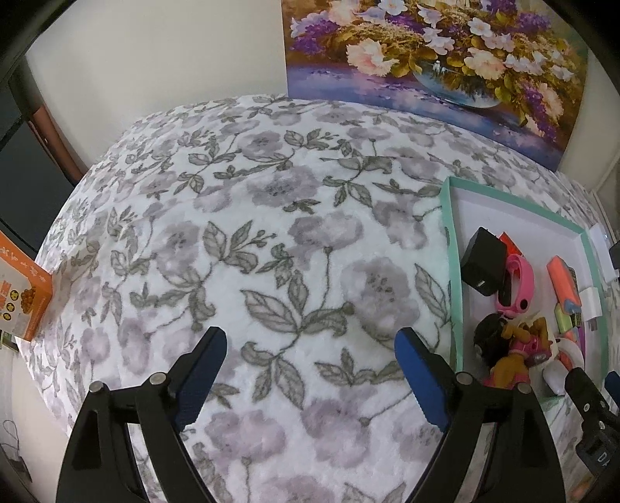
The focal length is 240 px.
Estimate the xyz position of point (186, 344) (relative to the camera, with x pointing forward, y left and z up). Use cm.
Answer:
(18.4, 10.9, -6.9)

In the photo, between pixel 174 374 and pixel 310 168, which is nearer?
pixel 174 374

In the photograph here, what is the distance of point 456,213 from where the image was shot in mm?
223

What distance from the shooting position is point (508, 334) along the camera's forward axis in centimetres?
12.2

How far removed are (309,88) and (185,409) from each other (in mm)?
476

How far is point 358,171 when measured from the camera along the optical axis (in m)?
0.26

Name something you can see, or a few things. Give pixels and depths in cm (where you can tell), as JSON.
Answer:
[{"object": "tray", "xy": [453, 240], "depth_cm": 18.3}, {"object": "orange box", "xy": [23, 294]}]

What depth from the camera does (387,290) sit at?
0.641 feet

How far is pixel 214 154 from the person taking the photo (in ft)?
1.00

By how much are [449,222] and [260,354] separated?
209 mm

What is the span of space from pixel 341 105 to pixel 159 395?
1.466 ft

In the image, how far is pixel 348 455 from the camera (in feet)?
0.45

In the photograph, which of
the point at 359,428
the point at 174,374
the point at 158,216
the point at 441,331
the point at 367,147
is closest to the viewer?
the point at 174,374

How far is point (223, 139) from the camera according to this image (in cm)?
32.4

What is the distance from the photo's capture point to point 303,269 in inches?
8.27

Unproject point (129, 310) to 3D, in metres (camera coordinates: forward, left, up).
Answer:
(0.201, 0.195, -0.048)

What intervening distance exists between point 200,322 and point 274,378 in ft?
0.27

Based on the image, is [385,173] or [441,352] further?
[385,173]
